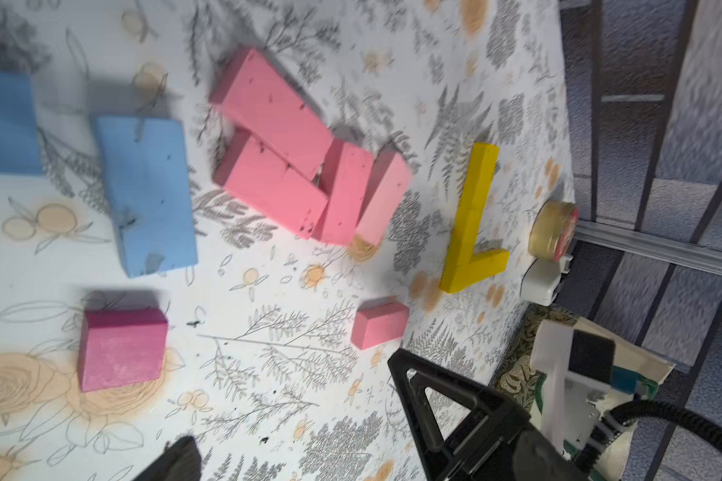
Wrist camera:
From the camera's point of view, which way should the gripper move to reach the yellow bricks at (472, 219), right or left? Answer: Right
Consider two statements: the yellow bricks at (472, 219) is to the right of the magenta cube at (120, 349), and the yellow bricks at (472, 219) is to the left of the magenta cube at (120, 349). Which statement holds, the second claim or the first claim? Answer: The first claim
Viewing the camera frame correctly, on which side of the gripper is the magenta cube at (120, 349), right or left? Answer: Left
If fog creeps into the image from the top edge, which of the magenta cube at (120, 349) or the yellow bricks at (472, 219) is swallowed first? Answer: The yellow bricks
